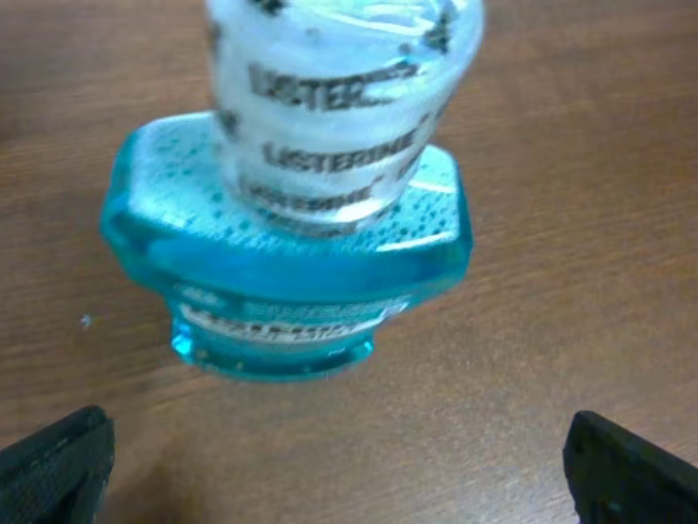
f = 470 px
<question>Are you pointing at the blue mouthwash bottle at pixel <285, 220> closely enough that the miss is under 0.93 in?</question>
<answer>No</answer>
